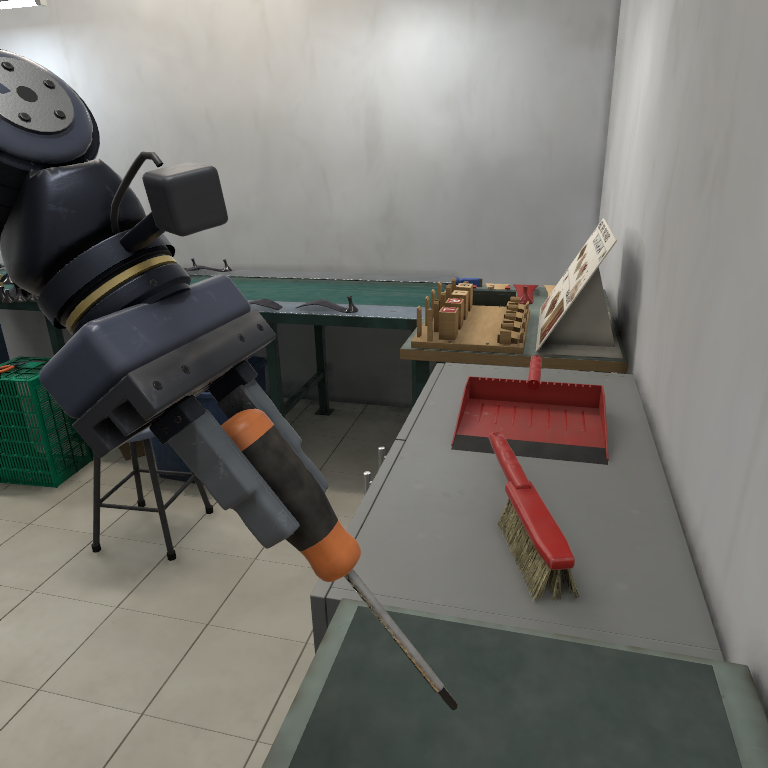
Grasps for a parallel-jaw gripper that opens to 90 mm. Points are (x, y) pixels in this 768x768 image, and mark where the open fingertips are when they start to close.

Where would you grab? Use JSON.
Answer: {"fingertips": [[497, 520], [556, 514]]}

